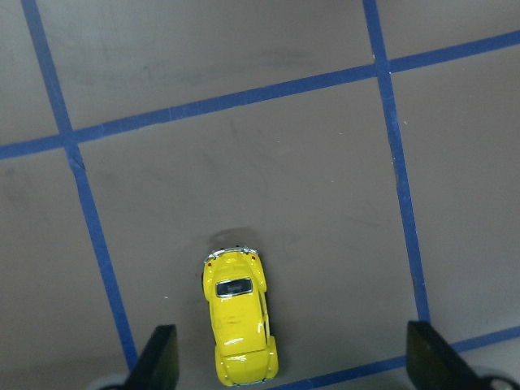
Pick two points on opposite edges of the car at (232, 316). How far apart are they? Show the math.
True span ≈ 4.1 cm
Edges: (210, 320), (266, 311)
Span in the image = √((266 − 210)² + (320 − 311)²) = 57 px
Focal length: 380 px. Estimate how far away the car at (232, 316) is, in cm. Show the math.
Depth = focal length × true span / span in the image = 380 × 4.1 / 57 = 27.3 cm
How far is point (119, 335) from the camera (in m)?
0.301
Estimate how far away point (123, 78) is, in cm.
27.6
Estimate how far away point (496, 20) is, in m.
0.284
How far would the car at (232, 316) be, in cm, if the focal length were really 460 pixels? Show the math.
Depth = focal length × true span / span in the image = 460 × 4.1 / 57 = 33.1 cm
